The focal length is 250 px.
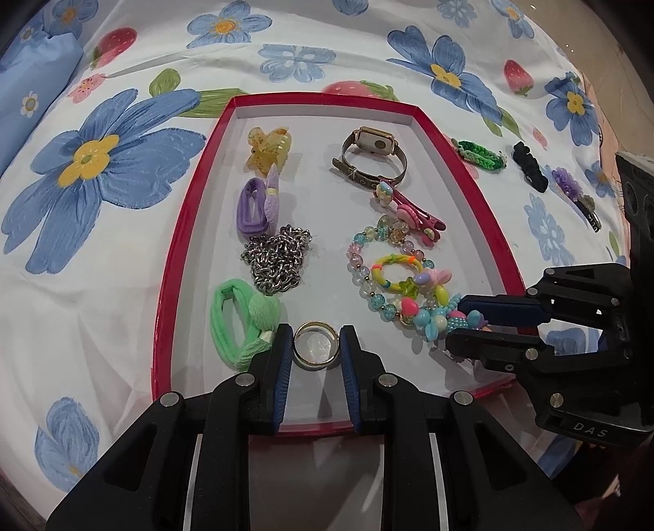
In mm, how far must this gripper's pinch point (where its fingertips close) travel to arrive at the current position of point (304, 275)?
36

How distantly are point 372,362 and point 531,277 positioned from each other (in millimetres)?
198

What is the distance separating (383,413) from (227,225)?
13.9 cm

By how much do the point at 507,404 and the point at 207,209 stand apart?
0.243 metres

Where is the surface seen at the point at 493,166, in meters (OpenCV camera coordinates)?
(0.216, -0.125, 0.232)

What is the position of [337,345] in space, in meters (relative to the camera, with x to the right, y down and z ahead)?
(0.011, 0.039, 0.125)

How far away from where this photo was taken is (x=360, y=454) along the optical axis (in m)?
0.097

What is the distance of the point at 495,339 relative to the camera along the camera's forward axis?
9.6 centimetres

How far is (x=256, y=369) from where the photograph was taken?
0.285ft

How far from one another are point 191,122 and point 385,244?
0.725ft

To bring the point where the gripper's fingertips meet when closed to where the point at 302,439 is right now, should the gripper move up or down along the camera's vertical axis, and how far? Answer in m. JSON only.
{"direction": "down", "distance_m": 0.045}

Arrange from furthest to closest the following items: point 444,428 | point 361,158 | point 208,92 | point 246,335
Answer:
point 208,92, point 361,158, point 246,335, point 444,428

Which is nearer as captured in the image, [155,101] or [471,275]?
[471,275]

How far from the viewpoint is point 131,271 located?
0.130m

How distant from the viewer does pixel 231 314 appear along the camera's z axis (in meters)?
0.127

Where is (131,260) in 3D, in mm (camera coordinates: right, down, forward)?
(-120, -5, 133)

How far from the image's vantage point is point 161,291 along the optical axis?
0.348 ft

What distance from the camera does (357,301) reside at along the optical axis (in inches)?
5.58

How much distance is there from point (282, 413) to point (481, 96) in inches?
24.90

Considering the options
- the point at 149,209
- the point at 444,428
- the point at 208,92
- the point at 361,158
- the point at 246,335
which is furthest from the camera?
the point at 208,92

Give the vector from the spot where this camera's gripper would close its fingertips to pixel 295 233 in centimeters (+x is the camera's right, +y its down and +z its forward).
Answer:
(-1.2, -5.7, 2.8)

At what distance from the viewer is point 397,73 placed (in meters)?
0.297

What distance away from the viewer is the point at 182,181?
0.171 metres

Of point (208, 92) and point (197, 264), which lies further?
point (208, 92)

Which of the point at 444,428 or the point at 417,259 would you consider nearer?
the point at 444,428

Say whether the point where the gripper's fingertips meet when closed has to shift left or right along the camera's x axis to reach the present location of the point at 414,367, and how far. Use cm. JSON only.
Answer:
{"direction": "right", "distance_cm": 5.5}

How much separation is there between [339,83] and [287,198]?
0.232 meters
